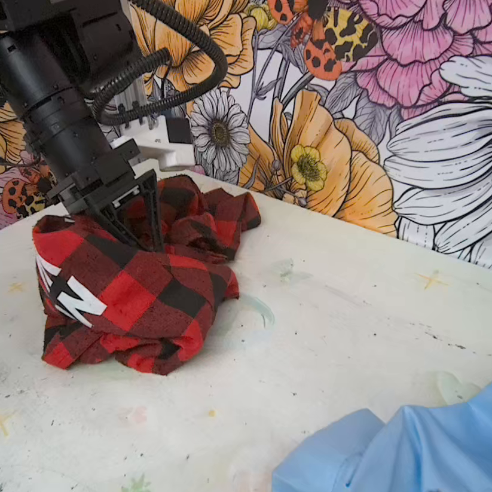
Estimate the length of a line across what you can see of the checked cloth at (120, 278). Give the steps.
Physical size ≈ 18.1 cm
Opposite edges: (39, 286), (231, 269)
Size in pixels = √((231 - 39)² + (286 - 269)²) = 193 px
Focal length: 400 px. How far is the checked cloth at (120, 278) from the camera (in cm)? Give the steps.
Depth = focal length × physical size / size in pixels = 400 × 18.1 / 193 = 37.5 cm
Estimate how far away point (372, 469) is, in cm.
22.7
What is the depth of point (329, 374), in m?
0.344
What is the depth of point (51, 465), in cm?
30.5
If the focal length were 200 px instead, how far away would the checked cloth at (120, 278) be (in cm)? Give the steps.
Depth = focal length × physical size / size in pixels = 200 × 18.1 / 193 = 18.8 cm
